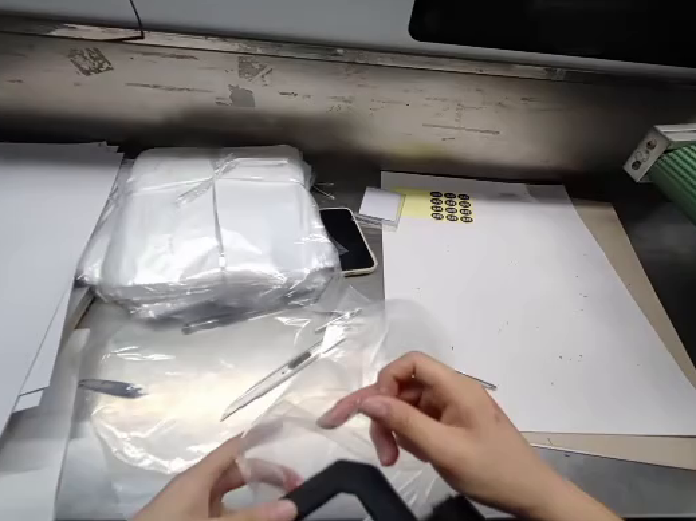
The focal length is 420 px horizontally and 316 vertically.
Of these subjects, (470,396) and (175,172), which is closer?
(470,396)

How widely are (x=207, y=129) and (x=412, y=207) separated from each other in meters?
0.342

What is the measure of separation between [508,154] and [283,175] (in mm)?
356

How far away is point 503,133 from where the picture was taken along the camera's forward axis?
1.973 feet

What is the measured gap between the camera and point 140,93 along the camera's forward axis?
21.71 inches

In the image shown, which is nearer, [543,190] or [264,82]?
[264,82]

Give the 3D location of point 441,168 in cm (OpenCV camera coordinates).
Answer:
(15.1, -19.7, 66.2)

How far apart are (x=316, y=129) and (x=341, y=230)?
0.682ft

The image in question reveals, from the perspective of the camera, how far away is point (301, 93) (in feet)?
1.798

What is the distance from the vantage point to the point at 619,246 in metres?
0.608

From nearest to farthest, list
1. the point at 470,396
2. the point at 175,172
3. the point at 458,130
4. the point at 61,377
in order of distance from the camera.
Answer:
the point at 470,396, the point at 61,377, the point at 175,172, the point at 458,130

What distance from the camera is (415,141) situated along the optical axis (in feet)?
2.052

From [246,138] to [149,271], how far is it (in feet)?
1.045

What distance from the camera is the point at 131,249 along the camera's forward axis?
17.92 inches

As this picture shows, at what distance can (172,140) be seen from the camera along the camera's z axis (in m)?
0.634

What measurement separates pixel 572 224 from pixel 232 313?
51.1 cm

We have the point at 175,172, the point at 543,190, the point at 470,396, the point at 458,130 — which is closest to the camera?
the point at 470,396

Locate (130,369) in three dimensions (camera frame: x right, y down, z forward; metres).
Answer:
(-0.203, 0.133, 0.418)

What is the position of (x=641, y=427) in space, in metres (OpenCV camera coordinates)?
(0.280, 0.209, 0.423)

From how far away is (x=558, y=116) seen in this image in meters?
0.583

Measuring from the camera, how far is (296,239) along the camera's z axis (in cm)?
47.7

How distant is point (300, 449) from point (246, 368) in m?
0.145
